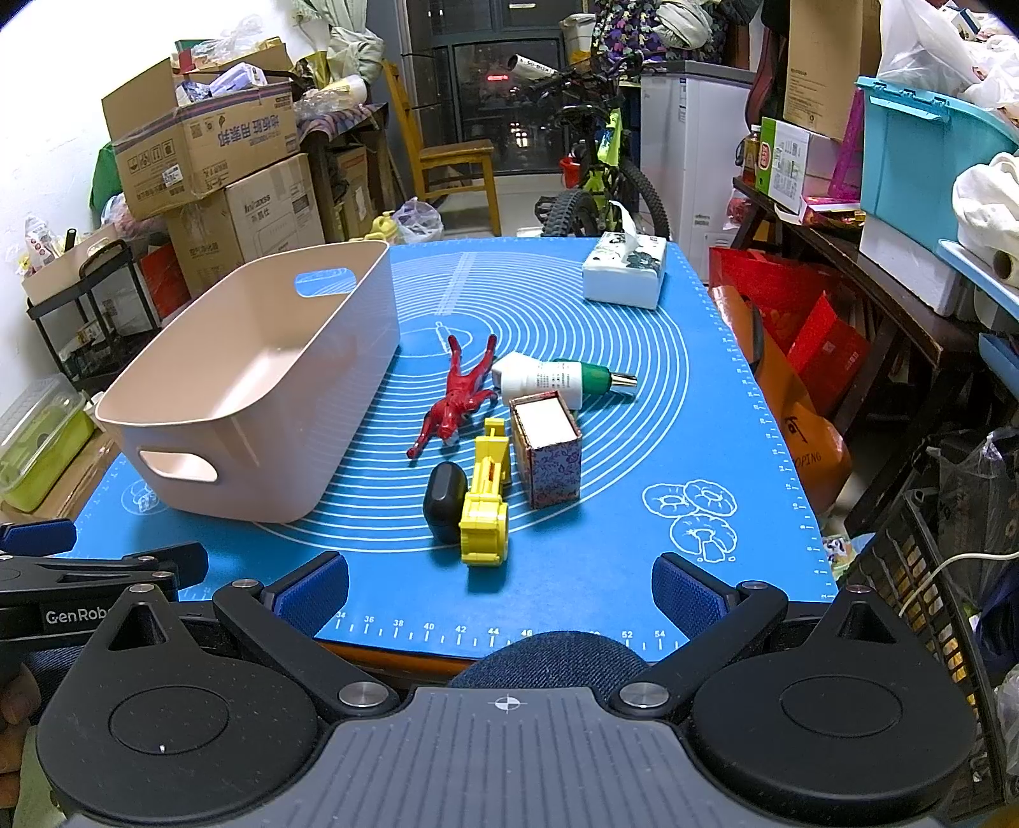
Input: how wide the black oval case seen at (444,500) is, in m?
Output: The black oval case seen at (444,500): about 0.025 metres.
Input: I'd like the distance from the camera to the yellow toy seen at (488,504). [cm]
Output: About 28.5 centimetres from the camera.
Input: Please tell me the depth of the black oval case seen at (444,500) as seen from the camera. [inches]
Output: About 11.5 inches from the camera.
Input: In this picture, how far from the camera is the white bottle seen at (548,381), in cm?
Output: It's about 35.6 centimetres away.
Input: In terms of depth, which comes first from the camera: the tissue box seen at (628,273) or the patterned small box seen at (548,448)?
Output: The patterned small box sits closer.
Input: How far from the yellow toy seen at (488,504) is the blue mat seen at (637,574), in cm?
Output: ~10.6 centimetres
